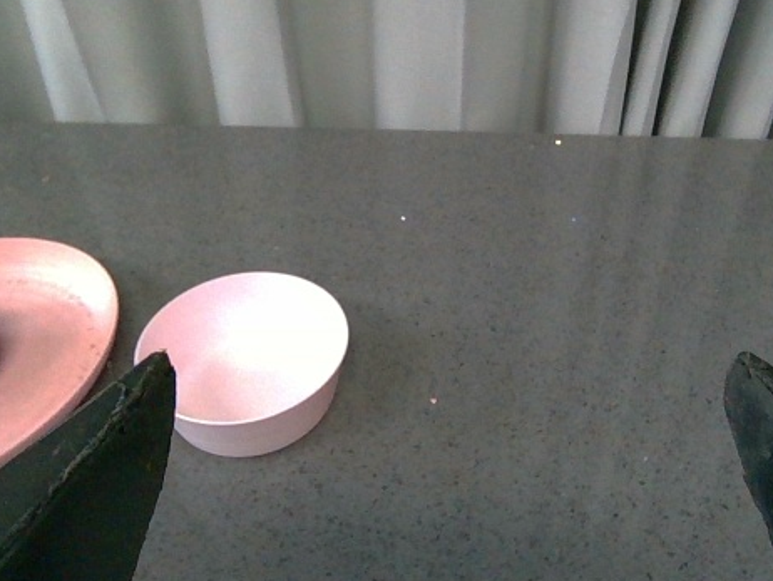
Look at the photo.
Relative to my fingers, the bowl seen at (255, 340) is on my left.
